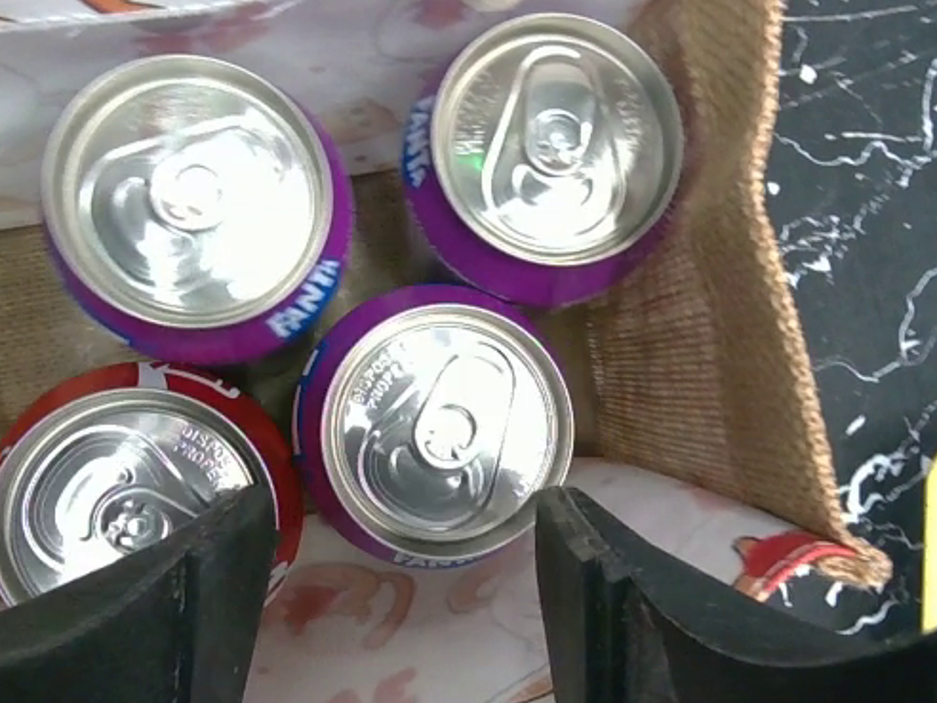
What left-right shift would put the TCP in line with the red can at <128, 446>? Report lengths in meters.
left 0.053
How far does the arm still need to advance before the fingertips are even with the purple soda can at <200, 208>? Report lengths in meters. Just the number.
0.042
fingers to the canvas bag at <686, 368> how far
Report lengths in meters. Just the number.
0.073
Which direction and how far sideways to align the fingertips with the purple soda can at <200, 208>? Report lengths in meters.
left 0.039
